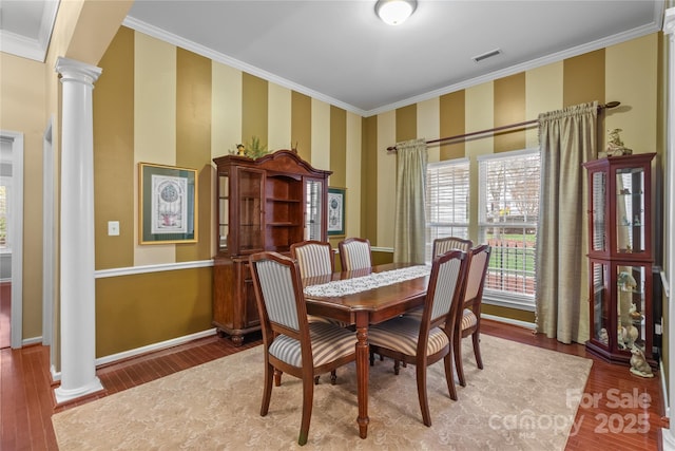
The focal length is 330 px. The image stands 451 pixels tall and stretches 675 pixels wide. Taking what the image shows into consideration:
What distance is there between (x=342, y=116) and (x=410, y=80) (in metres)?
1.22

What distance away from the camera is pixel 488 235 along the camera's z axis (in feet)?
13.5

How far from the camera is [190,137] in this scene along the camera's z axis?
3381 mm

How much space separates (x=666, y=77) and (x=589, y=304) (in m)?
2.04

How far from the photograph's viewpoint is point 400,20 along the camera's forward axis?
2.75 m

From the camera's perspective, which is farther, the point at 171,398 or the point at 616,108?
the point at 616,108

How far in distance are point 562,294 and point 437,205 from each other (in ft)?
5.95

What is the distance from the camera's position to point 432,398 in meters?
2.30

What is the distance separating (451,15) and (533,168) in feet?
6.27

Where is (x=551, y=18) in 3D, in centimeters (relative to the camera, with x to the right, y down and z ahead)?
(189, -183, 292)

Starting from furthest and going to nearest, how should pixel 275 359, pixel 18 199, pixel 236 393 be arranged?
1. pixel 18 199
2. pixel 236 393
3. pixel 275 359

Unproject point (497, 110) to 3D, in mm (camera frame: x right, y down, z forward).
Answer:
(1932, -1390, 4000)

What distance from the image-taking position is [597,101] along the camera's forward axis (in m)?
3.24

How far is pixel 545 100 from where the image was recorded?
365 cm

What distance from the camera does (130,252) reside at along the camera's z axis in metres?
2.99

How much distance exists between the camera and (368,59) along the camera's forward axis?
12.1 ft

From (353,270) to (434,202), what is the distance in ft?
6.64

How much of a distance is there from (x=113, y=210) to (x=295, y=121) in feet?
7.95

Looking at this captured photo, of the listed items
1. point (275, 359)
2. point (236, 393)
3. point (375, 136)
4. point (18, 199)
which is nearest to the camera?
point (275, 359)

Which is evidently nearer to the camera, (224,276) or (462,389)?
(462,389)

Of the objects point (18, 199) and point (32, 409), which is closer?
point (32, 409)

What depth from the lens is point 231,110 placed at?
12.2 ft

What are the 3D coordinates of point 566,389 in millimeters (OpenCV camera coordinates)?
(1684, 1200, 2428)
